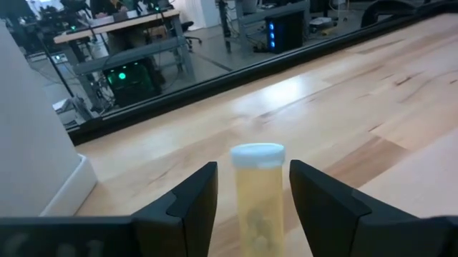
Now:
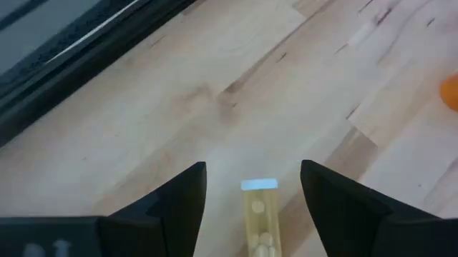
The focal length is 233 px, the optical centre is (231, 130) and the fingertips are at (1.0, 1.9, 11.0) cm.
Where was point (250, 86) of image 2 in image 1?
[281, 114]
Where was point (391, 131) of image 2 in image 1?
[421, 140]
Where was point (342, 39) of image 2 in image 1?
[364, 92]
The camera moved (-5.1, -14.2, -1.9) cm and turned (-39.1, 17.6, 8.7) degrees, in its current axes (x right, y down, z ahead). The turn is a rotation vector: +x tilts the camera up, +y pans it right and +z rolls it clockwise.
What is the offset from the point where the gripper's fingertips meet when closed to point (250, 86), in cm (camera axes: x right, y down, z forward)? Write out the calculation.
Match in image 1: (281, 114)
Lens distortion: small
Corrected for the turn = (281, 114) rotated by (39.1, -17.6, -8.7) degrees = (191, -91)
Parallax in y = -91 - 86 = -177 px
Pixels from centre = -91 - 130 = -221 px
Depth = (focal length * move down - pixels from centre * move ahead) / parallax = (233 * (-14.2) - (-221) * (-1.9)) / (-177) = (-3308.6 - 419.9) / (-177) = -3728.5 / (-177) = 21.1 cm
Right of the camera = (x - centre x) * depth / focal length = (250 - 231) * 21.1 / 233 = 1.7 cm
Down from the camera = (y - centre y) * depth / focal length = (86 - 130) * 21.1 / 233 = -4.0 cm
From the fingertips = (right, down, depth) - fingertips = (1.7, -4.0, 21.1) - (1.0, 1.9, 11.0) = (0.7, -5.9, 10.1) cm
Is that point where the fingertips would close? no
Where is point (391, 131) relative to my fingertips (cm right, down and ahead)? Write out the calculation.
Match in image 1: (421, 140)
Lens distortion: small
Corrected for the turn = (421, 140) rotated by (39.1, -17.6, -8.7) degrees = (340, -56)
Parallax in y = -56 - 131 = -187 px
Pixels from centre = -56 - 130 = -186 px
Depth = (focal length * move down - pixels from centre * move ahead) / parallax = (233 * (-14.2) - (-186) * (-1.9)) / (-187) = (-3308.6 - 353.4) / (-187) = -3662 / (-187) = 19.6 cm
Right of the camera = (x - centre x) * depth / focal length = (391 - 231) * 19.6 / 233 = 13.5 cm
Down from the camera = (y - centre y) * depth / focal length = (131 - 130) * 19.6 / 233 = 0.1 cm
From the fingertips = (right, down, depth) - fingertips = (13.5, 0.1, 19.6) - (1.0, 1.9, 11.0) = (12.5, -1.8, 8.6) cm
Is that point where the fingertips would close? no
